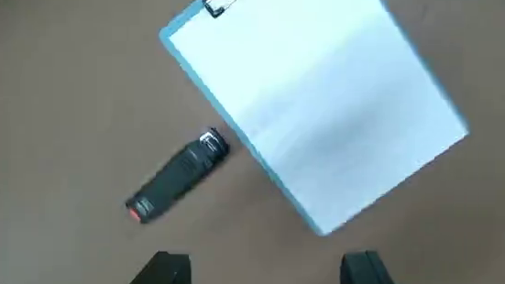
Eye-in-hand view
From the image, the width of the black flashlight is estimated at 0.03 m.
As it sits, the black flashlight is 0.08 m tall.
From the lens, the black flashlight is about 0.34 m away.
